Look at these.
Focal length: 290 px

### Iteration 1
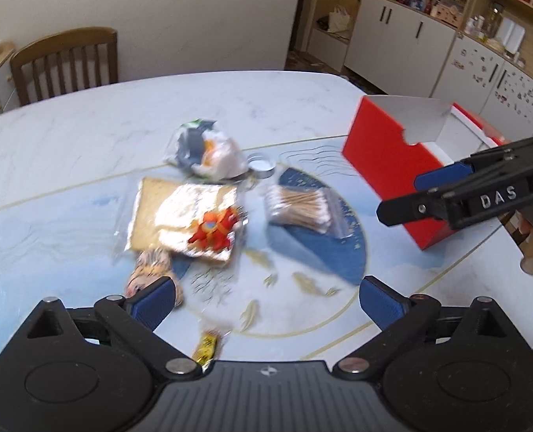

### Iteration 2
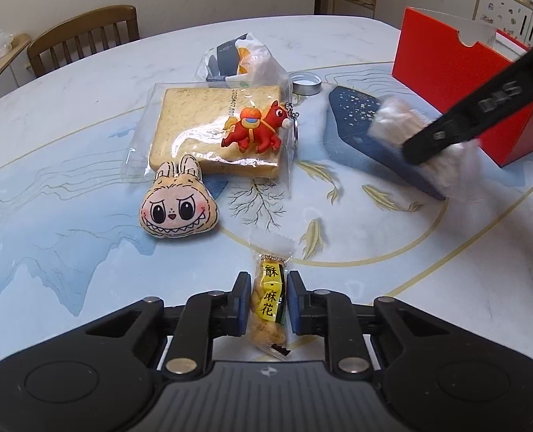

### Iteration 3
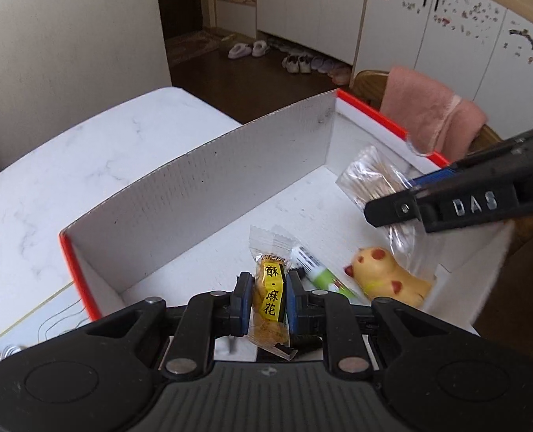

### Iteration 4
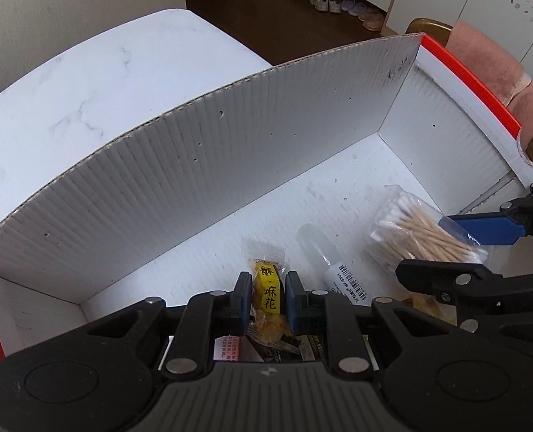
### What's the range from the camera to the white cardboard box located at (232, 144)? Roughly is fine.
From the look of it, the white cardboard box located at (232, 144) is 14 cm from the camera.

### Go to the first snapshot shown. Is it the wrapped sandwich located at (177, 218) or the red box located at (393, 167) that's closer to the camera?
Comparing the wrapped sandwich located at (177, 218) and the red box located at (393, 167), the smaller distance from the camera belongs to the wrapped sandwich.

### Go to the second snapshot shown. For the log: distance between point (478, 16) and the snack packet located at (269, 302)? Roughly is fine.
In the real scene, point (478, 16) and the snack packet located at (269, 302) are separated by 223 cm, point to point.

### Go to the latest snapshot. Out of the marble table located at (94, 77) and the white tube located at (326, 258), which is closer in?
Weighing the marble table located at (94, 77) against the white tube located at (326, 258) for camera distance, the nearer is the white tube.

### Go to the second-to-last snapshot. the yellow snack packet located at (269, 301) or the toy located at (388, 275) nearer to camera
Between the toy located at (388, 275) and the yellow snack packet located at (269, 301), the nearer to the camera turns out to be the yellow snack packet.

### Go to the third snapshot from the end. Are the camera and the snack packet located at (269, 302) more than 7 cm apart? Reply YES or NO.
YES

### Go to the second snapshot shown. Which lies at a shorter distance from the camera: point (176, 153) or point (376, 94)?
Of point (176, 153) and point (376, 94), nearest the camera position is point (176, 153).

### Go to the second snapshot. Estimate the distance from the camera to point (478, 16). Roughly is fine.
Point (478, 16) lies at roughly 121 cm from the camera.

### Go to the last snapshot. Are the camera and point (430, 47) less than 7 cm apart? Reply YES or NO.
NO

